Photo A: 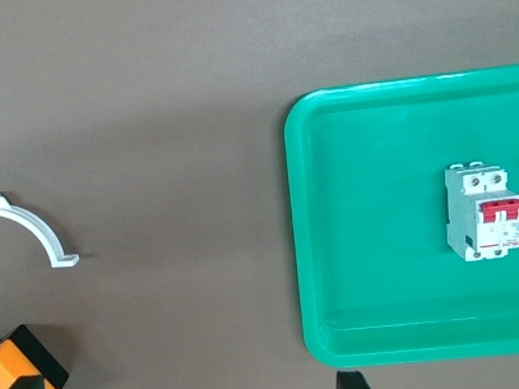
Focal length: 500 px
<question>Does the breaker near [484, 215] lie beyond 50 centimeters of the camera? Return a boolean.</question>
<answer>false</answer>
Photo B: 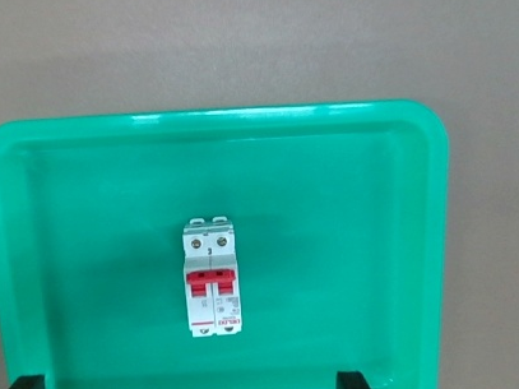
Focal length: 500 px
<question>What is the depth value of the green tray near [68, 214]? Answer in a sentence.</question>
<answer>The scene depth at the green tray near [68, 214] is 36.8 centimeters.</answer>
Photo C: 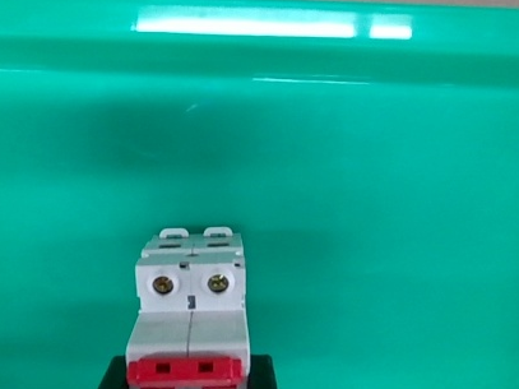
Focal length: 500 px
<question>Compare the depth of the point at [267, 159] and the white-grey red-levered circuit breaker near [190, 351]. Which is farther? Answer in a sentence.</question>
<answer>Between the point at [267, 159] and the white-grey red-levered circuit breaker near [190, 351], the object deeper in the scene is the point at [267, 159].</answer>
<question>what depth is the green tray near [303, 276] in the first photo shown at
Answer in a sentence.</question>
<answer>The green tray near [303, 276] in the first photo shown appears at a camera distance of 45.5 centimeters.</answer>
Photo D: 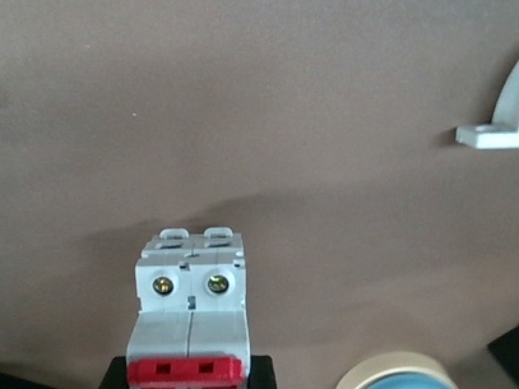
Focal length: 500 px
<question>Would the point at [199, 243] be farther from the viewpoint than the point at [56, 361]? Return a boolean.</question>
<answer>false</answer>
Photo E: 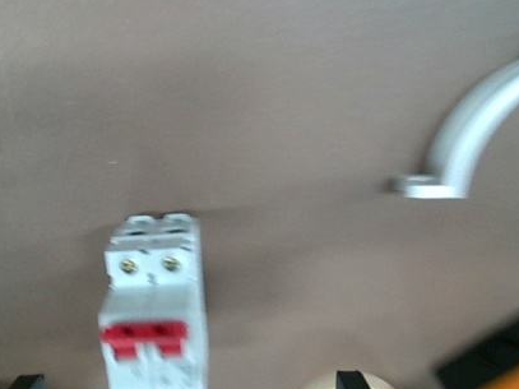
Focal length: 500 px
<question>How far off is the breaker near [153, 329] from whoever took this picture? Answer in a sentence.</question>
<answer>The range from the camera to the breaker near [153, 329] is 18.2 centimeters.</answer>
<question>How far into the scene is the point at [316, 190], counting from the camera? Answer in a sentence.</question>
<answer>The z-distance from the camera to the point at [316, 190] is 24.1 centimeters.</answer>
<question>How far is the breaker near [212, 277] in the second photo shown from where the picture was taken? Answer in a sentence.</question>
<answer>The image puts the breaker near [212, 277] in the second photo shown at a depth of 31.3 centimeters.</answer>
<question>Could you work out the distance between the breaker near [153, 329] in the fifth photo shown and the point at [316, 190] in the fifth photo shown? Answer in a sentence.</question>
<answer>The breaker near [153, 329] in the fifth photo shown and the point at [316, 190] in the fifth photo shown are 10.4 centimeters apart.</answer>
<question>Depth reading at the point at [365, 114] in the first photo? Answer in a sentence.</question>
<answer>Measured from the camera, the point at [365, 114] in the first photo is 44.9 centimeters away.</answer>
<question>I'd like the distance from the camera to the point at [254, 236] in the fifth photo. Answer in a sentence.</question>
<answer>The distance between the camera and the point at [254, 236] in the fifth photo comes out to 24.6 centimeters.</answer>
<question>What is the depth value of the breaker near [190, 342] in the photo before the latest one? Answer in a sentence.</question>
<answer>From where the picture was taken, the breaker near [190, 342] in the photo before the latest one is about 14.2 centimeters away.</answer>
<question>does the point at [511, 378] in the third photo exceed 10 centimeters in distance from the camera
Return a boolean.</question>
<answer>true</answer>
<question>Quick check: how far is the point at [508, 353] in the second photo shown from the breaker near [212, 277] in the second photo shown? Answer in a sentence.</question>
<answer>A straight line from the point at [508, 353] in the second photo shown to the breaker near [212, 277] in the second photo shown would be 27.6 centimeters long.</answer>
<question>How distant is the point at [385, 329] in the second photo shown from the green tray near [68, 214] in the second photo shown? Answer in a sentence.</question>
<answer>Measured in 3D, the distance from the green tray near [68, 214] in the second photo shown to the point at [385, 329] in the second photo shown is 27.1 centimeters.</answer>
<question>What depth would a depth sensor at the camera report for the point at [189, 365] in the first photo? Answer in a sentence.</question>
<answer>Seen from the camera, the point at [189, 365] in the first photo lies at a depth of 50.7 centimeters.</answer>
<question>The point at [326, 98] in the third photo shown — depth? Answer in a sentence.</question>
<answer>Looking through the camera, the point at [326, 98] in the third photo shown is about 19.1 centimeters away.</answer>
